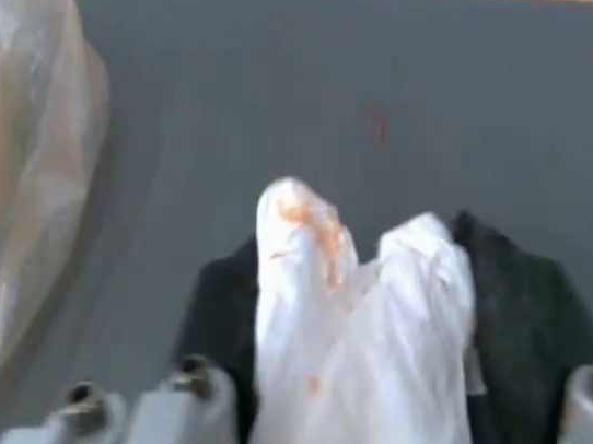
Operator: The spot at <312, 8> and the spot at <144, 278>: distance? In m, please. Answer in a sentence.
Robot: Going straight from the spot at <312, 8> to the spot at <144, 278> covers 0.08 m.
Operator: depth check: the spot at <39, 244> beyond the spot at <407, 63>?
Robot: no
Operator: distance camera the spot at <32, 238>
In m, please. Answer in a sentence.
Robot: In camera coordinates, the spot at <32, 238> has a depth of 0.11 m.
Operator: Is it the case that the spot at <144, 278> is closer to the camera than the spot at <312, 8>?
Robot: yes
Operator: The spot at <181, 238> closer than 0.3 m to the lens?
Robot: yes
Operator: More than 0.3 m between the camera and the spot at <147, 244>?
Robot: no
